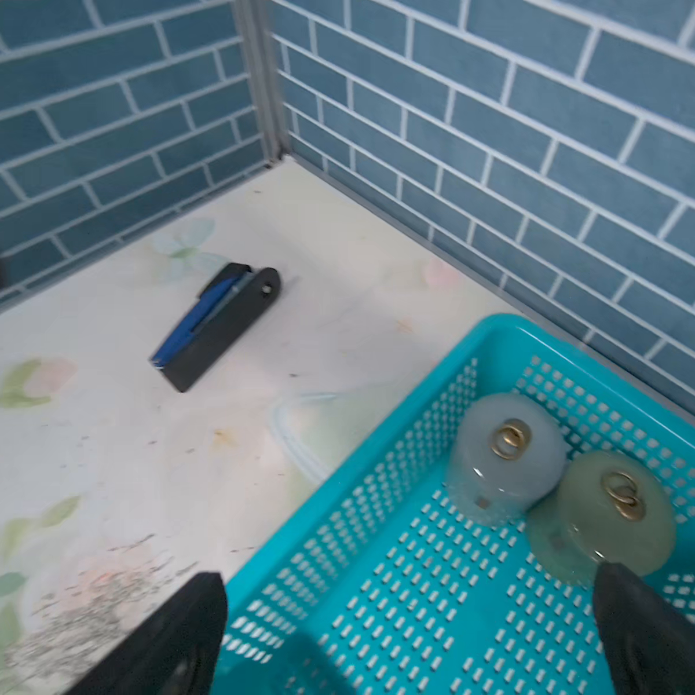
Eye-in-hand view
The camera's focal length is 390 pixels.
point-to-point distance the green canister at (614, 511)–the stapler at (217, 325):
39 centimeters
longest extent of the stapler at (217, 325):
15 centimeters
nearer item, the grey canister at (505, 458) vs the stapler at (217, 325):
the grey canister
